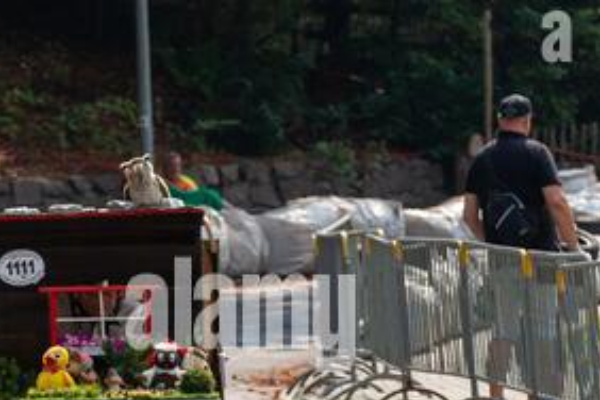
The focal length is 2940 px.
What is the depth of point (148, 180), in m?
15.930
